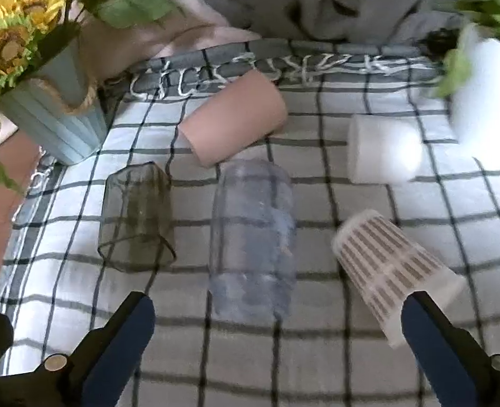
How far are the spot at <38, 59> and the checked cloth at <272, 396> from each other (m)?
0.401 m

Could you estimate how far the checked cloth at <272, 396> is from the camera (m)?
0.219 m

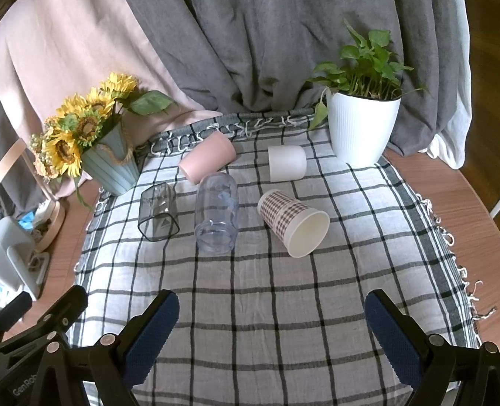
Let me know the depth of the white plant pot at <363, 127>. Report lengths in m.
0.342 m

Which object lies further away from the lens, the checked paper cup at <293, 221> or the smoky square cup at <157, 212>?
The smoky square cup

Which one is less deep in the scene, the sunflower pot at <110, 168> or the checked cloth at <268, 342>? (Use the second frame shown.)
The checked cloth

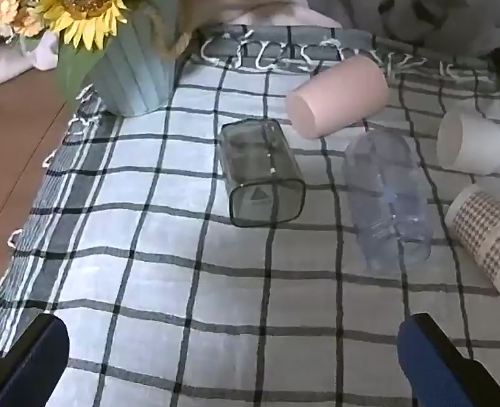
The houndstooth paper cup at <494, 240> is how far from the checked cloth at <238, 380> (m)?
0.240 m

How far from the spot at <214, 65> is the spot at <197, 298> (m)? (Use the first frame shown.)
0.316 m

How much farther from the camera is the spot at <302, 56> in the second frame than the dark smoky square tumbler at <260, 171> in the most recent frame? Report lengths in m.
0.065 m

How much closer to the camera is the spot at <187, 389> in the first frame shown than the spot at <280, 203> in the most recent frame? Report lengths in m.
0.151 m

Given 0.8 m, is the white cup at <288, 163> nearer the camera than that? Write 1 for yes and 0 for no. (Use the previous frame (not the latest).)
1

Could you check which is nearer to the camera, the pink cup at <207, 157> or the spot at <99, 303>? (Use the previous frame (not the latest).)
The spot at <99, 303>

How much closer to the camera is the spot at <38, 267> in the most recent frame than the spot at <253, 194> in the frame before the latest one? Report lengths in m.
0.085 m

